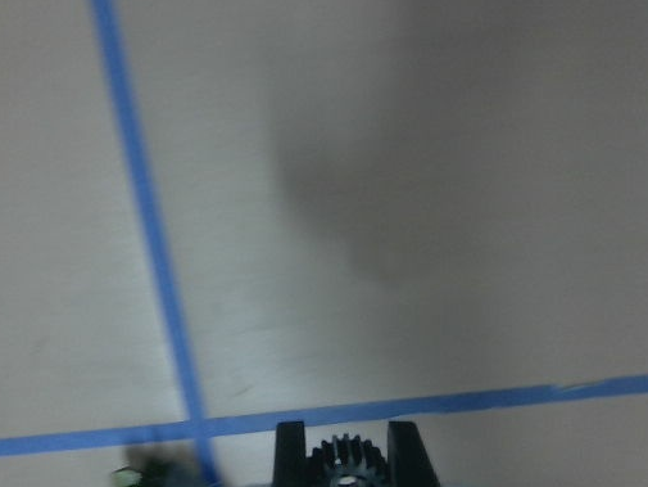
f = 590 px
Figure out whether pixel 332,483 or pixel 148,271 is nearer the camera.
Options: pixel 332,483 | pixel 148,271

pixel 332,483

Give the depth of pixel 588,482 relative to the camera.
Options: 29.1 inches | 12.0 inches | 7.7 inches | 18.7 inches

12.0 inches

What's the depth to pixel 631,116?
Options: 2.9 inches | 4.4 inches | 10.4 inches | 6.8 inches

10.4 inches

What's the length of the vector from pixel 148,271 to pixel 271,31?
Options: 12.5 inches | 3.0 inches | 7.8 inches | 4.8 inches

4.8 inches

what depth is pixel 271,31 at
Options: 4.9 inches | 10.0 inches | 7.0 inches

10.0 inches

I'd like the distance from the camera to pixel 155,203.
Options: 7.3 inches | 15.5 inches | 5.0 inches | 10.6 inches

10.6 inches

